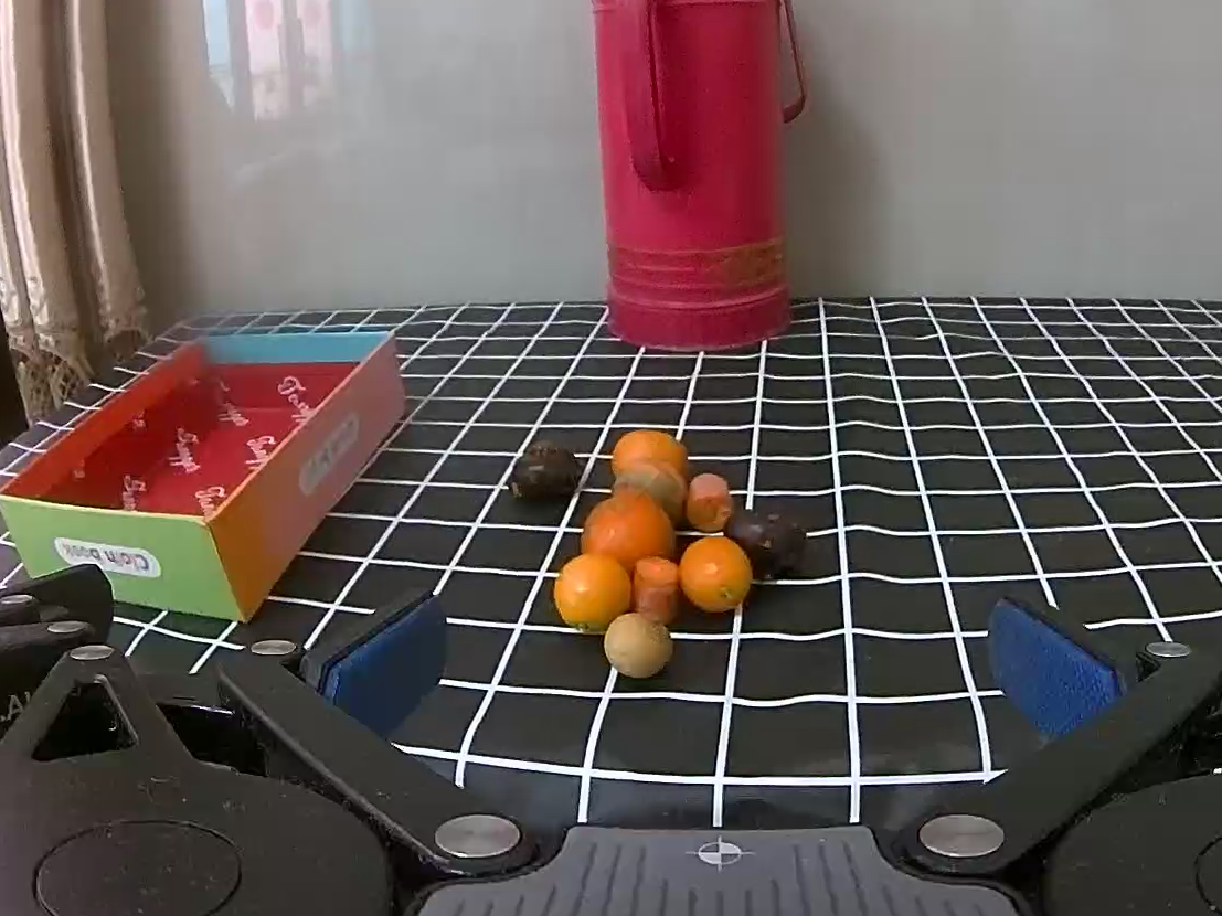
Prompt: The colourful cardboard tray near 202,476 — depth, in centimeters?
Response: 43.7 centimeters

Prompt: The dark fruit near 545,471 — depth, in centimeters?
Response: 42.2 centimeters

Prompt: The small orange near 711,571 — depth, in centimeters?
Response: 33.0 centimeters

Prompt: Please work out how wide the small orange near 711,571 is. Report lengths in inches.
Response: 1.1 inches

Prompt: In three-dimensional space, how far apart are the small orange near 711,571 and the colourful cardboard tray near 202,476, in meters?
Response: 0.335 meters

